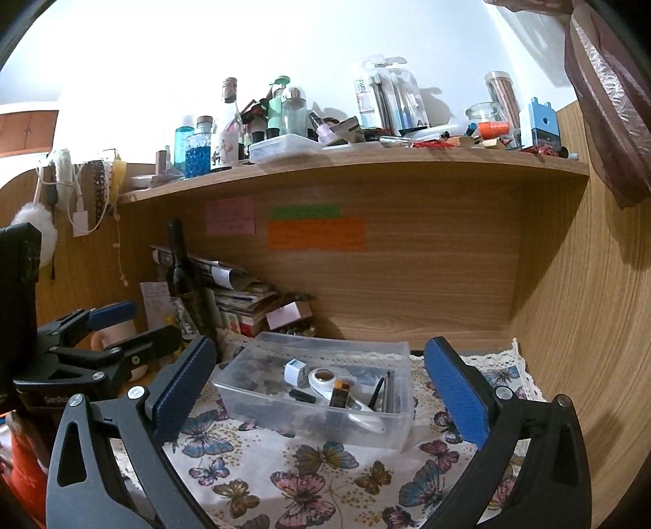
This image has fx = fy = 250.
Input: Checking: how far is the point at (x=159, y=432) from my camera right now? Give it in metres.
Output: 0.052
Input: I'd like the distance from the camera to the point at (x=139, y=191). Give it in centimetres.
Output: 35.2
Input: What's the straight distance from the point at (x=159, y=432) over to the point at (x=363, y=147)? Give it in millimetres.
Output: 266
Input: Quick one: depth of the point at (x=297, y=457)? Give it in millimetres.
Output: 249
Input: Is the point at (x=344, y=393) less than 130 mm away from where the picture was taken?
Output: no
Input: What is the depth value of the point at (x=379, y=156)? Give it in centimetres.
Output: 22.7
